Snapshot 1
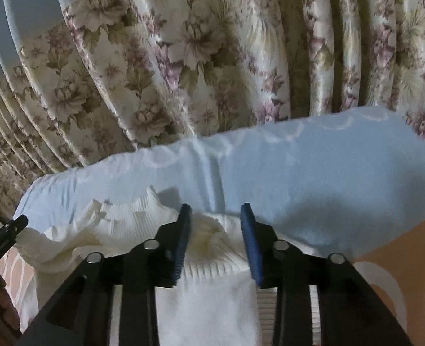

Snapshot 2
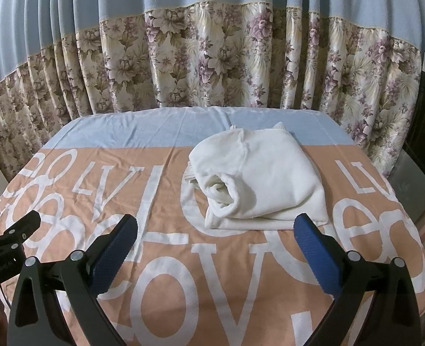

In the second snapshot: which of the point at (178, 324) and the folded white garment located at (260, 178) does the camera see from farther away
the folded white garment located at (260, 178)
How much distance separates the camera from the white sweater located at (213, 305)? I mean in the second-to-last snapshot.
around 0.142 metres
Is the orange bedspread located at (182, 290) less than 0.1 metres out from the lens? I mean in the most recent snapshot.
no
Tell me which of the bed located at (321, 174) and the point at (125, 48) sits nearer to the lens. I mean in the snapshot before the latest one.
the bed located at (321, 174)
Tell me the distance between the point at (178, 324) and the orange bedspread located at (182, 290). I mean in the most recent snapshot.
around 0.048 metres
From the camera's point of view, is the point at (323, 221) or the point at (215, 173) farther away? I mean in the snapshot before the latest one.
the point at (215, 173)
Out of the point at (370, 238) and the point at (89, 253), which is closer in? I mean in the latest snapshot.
the point at (89, 253)
